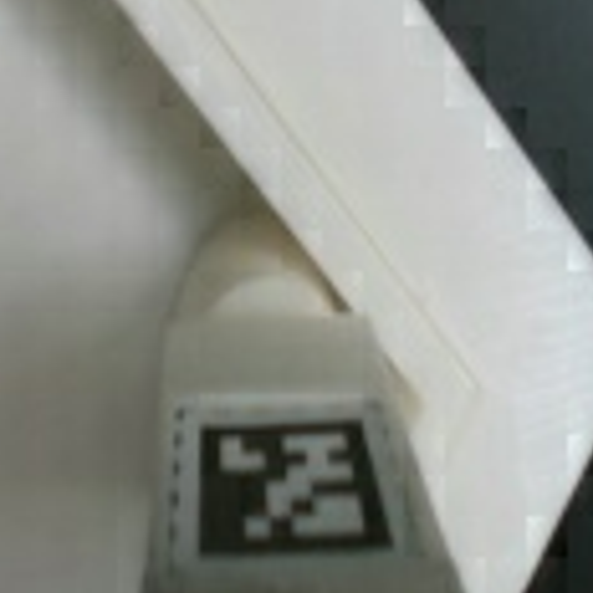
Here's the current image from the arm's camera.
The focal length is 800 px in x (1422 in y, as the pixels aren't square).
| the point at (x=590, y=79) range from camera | 16.1 centimetres |
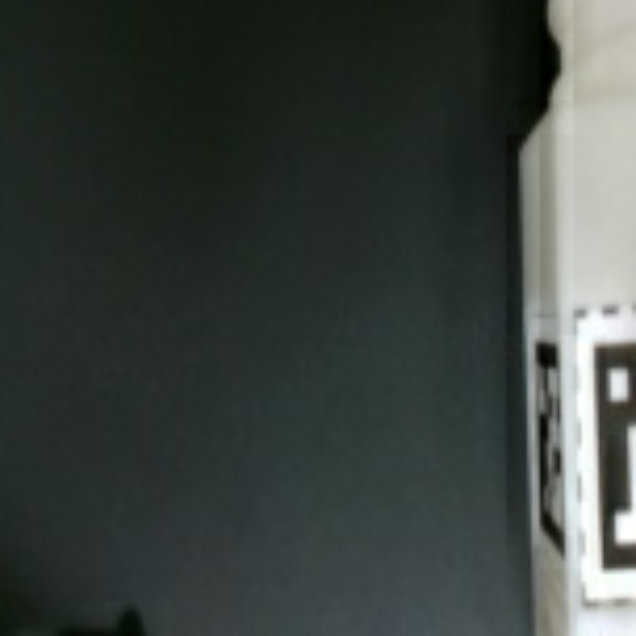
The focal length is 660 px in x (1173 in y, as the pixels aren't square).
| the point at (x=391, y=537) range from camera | 13.5 centimetres |
